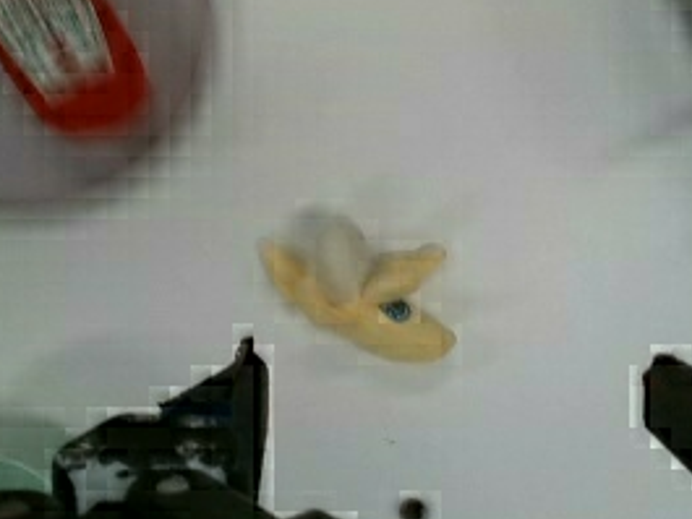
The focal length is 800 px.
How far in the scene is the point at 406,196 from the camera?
0.526 metres

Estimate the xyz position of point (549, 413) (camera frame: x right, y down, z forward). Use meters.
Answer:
(0.130, 0.099, 0.531)

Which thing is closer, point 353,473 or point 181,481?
point 181,481

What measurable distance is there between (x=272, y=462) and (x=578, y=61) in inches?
12.89

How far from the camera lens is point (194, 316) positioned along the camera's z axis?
515 millimetres

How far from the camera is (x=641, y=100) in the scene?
1.749ft

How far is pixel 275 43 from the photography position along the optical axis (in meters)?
0.514

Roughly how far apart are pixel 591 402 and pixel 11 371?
0.371 m

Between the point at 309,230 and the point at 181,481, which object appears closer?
the point at 181,481

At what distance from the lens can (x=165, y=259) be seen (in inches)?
20.19

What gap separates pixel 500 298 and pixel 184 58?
0.832ft

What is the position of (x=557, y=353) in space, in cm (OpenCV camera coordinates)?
(13.5, 6.0, 53.0)

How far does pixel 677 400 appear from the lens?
0.159m

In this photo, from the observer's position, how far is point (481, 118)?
20.82 inches

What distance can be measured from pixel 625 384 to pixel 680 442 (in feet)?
1.299

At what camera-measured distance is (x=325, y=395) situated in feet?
1.709

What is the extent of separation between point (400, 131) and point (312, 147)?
5.9 cm

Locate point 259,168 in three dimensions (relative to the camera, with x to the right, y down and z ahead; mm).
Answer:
(-56, -59, 515)

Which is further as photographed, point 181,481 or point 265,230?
point 265,230

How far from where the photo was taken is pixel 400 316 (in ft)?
1.700

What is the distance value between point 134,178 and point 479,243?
8.92 inches
